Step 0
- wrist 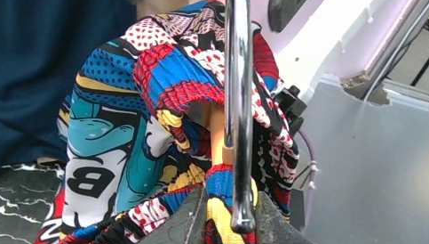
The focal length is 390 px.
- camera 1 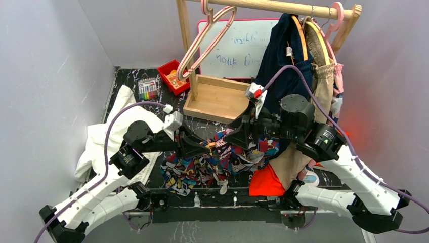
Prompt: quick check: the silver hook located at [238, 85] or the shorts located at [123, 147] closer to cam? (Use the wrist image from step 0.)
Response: silver hook

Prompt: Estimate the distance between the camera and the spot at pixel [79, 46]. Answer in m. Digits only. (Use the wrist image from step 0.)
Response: 0.45

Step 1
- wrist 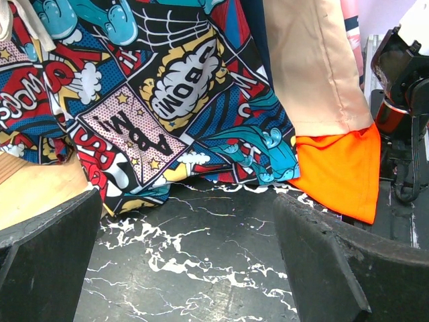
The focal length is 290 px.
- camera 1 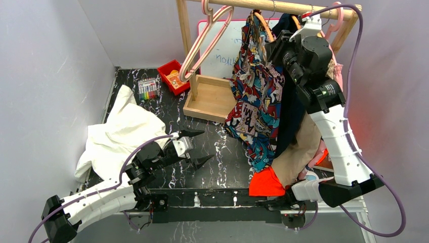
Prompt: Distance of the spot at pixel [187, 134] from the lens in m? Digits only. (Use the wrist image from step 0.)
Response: 0.15

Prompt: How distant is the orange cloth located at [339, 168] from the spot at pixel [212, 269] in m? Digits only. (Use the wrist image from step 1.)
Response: 0.23

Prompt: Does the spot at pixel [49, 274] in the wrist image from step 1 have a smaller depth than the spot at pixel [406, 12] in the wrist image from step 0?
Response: Yes

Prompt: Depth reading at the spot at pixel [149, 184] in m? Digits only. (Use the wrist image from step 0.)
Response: 0.19

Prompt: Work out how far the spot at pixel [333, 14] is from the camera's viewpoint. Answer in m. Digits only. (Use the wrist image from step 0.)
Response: 0.48

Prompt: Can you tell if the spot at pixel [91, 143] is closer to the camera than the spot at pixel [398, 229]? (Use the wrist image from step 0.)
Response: Yes

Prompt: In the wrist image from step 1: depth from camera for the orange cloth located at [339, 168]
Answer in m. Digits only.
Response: 0.42

